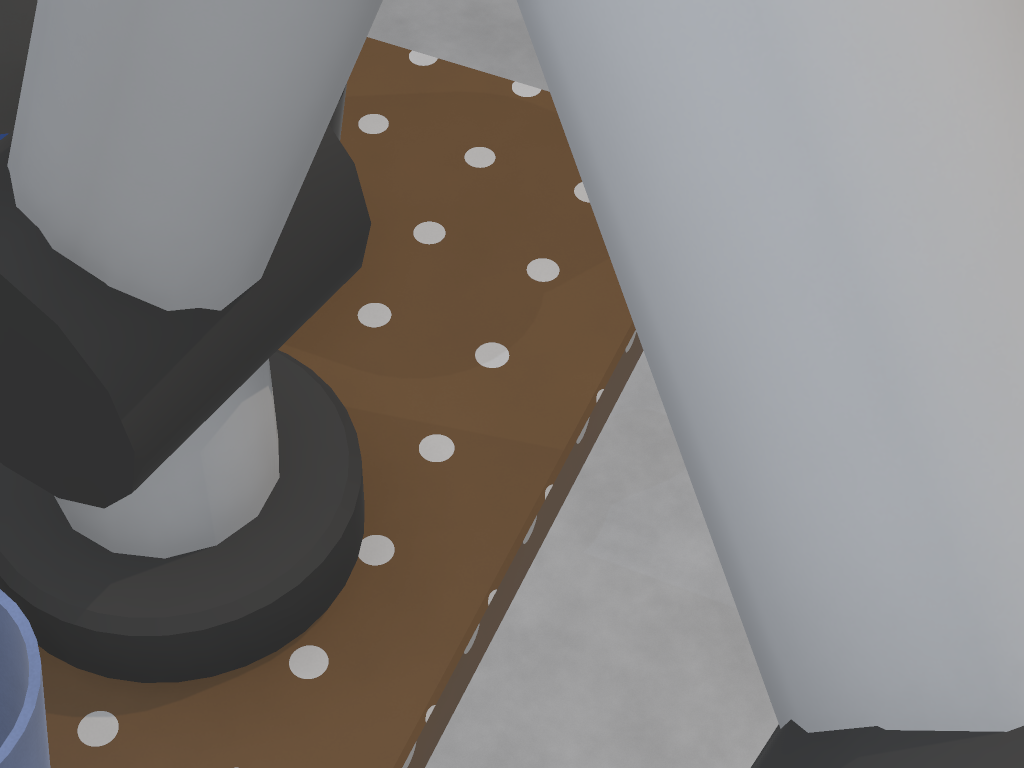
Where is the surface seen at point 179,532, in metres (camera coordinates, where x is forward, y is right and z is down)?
(0.560, -0.102, 0.046)

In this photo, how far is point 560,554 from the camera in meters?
1.466

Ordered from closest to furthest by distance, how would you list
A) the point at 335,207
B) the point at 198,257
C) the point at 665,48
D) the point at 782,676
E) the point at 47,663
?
the point at 665,48
the point at 782,676
the point at 198,257
the point at 335,207
the point at 47,663

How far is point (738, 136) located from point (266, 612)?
0.355 m

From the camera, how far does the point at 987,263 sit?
9.40 inches

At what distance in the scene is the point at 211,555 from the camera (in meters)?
0.568

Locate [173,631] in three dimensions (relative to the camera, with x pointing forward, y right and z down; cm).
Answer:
(55.3, -10.3, 7.5)

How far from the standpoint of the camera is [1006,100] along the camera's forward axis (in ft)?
0.789

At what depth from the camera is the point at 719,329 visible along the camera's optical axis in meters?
0.252

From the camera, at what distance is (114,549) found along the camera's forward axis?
56.6cm

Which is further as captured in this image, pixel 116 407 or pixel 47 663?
pixel 47 663

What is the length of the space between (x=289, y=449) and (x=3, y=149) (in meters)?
0.151

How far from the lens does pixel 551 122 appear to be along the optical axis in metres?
0.758

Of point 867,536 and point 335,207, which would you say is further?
point 335,207

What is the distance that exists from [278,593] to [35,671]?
0.354 feet

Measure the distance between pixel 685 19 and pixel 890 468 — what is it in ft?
0.216

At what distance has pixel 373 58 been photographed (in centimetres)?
78.2

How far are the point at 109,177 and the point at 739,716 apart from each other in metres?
1.029

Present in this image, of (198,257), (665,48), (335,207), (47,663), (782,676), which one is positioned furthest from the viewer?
(47,663)

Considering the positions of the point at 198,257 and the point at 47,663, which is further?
the point at 47,663

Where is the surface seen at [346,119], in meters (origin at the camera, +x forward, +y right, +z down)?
(0.756, -0.069, -0.110)

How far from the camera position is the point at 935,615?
24.7cm

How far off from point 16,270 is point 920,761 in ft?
0.933
